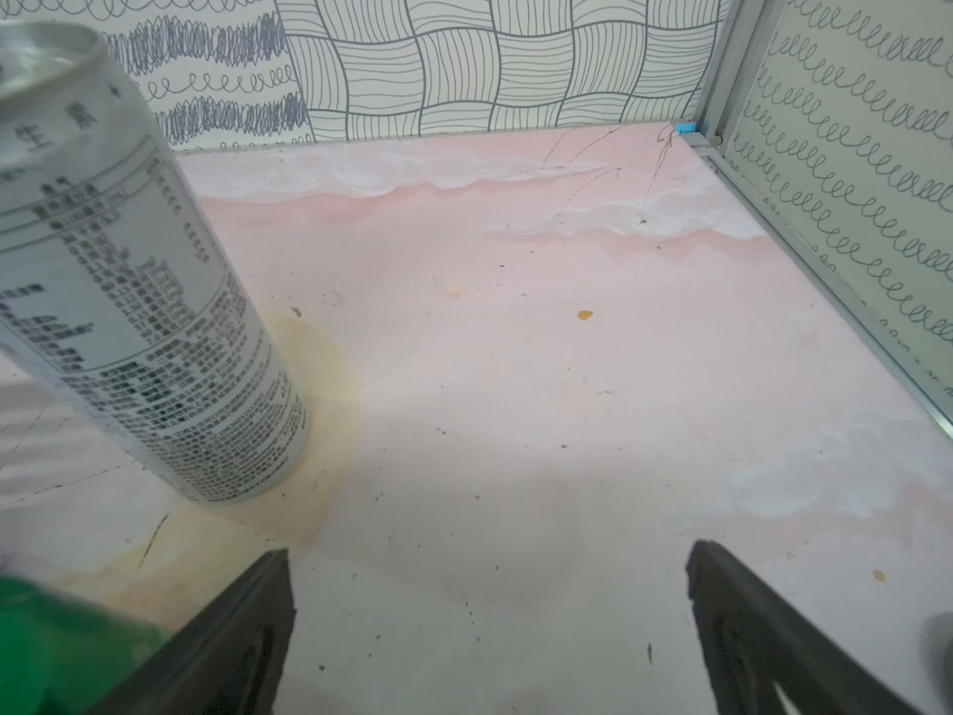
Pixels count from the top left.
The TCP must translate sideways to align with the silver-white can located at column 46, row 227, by 8.9 centimeters left.
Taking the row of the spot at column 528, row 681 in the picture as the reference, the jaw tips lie above it.
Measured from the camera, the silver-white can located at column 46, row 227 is 8.5 centimeters away.
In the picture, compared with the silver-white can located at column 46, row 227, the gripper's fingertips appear lower.
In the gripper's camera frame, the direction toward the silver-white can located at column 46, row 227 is up.
